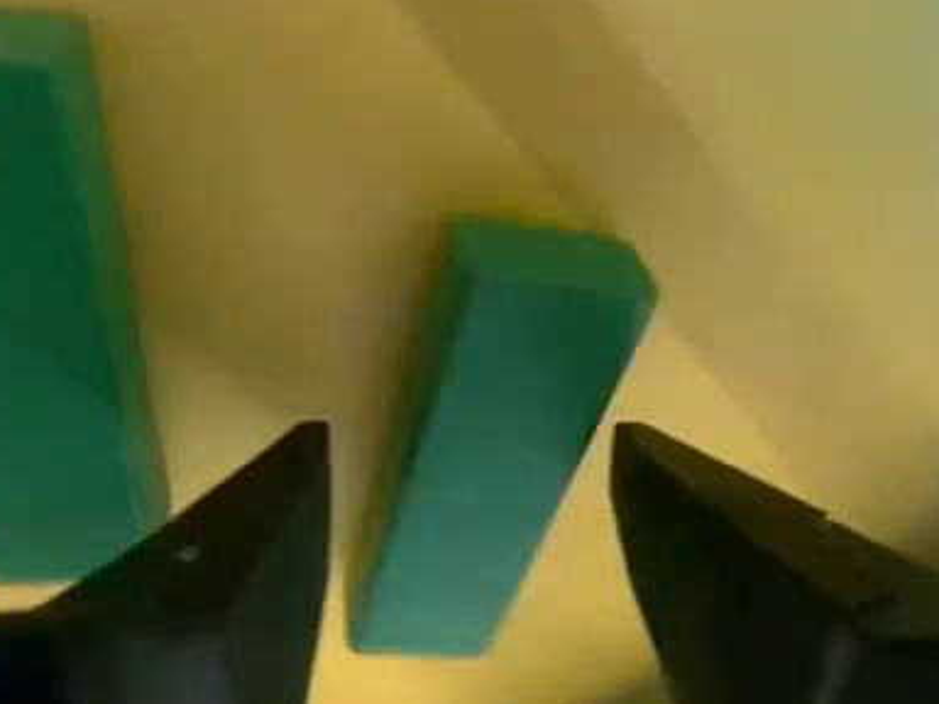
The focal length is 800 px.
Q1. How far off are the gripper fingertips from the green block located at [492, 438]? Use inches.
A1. 0.1 in

